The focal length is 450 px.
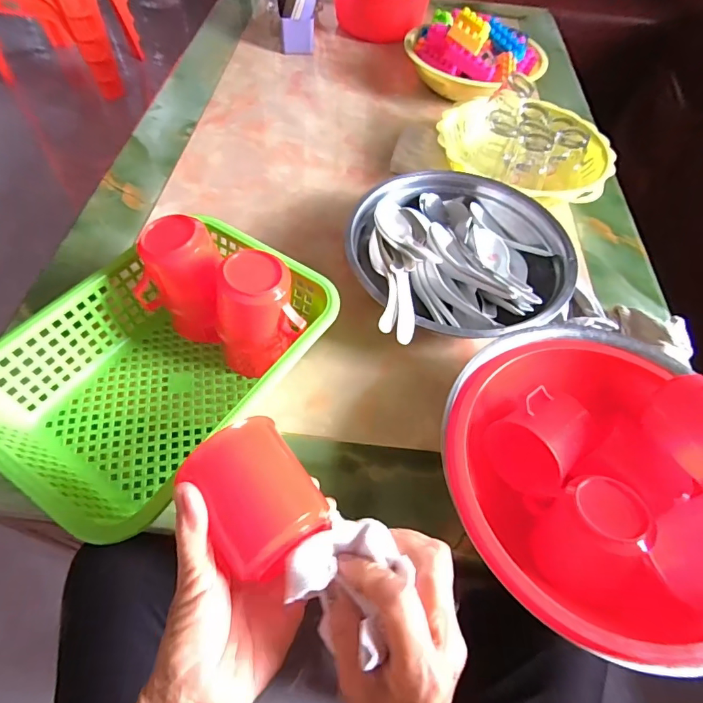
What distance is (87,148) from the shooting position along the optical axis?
1630mm

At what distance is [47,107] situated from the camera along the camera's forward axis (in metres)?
1.71

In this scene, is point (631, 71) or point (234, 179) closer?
point (234, 179)

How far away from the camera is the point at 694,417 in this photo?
1.203ft

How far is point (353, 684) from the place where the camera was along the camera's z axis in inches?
9.29

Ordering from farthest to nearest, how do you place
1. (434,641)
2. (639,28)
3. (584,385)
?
(639,28), (584,385), (434,641)

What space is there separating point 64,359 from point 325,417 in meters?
0.26

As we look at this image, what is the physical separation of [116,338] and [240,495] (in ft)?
0.99

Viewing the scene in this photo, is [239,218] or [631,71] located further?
[631,71]

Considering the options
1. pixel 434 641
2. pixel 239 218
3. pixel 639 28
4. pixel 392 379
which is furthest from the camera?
pixel 639 28

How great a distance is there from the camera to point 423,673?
0.21m

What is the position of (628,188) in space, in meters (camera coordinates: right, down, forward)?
(0.867, -0.509, 1.409)

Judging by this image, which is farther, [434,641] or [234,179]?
[234,179]

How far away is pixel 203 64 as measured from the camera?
863mm

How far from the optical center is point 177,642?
9.13 inches

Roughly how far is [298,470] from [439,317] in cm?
27.7

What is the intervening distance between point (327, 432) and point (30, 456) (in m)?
0.26

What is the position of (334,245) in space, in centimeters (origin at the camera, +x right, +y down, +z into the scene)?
(-2.4, -14.4, 61.1)

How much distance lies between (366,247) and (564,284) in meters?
0.23

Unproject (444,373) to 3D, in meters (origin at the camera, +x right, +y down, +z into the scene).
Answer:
(0.100, 0.023, 0.482)

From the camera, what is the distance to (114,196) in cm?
62.9

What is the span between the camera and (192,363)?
19.05 inches

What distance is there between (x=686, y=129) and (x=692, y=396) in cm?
115.8
